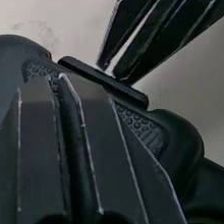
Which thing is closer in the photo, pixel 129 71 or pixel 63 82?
pixel 63 82

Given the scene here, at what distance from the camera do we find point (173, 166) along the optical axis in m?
0.108

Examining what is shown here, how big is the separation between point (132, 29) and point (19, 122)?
5.9 cm

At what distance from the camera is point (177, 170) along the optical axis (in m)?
0.108

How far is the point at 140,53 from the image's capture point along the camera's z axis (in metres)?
0.117

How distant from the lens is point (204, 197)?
4.49 inches

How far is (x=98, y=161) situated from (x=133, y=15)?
0.063 meters

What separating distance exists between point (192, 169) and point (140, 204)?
53mm

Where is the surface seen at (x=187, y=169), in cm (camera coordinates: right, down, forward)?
(1.9, 1.5, 10.9)

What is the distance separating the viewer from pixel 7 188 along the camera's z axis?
0.059 meters

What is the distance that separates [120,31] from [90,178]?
65 mm

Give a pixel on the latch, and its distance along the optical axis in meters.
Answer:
(103, 73), 0.120 meters

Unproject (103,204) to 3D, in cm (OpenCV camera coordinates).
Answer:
(-0.1, 1.3, 5.9)

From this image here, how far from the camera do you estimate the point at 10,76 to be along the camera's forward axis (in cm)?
10.3

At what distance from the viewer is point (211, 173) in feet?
0.383

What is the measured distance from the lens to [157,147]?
0.338 ft
